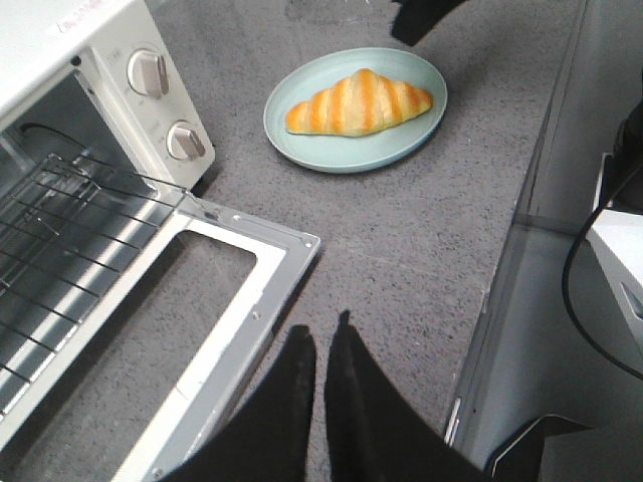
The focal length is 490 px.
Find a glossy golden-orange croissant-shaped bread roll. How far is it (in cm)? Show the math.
Pixel: (361, 103)
Endpoints: (286, 128), (413, 86)
Size in the image = sqrt((413 - 286)**2 + (128 - 86)**2) = 134 px
Real size ~ 14.3 cm
Distance = focal length * real size / size in the image = 490 * 14.3 / 134 = 52.3 cm
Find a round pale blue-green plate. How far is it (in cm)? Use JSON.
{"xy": [302, 141], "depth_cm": 54.2}
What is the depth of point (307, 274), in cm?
43.5
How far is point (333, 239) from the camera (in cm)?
45.5
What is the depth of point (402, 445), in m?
0.07
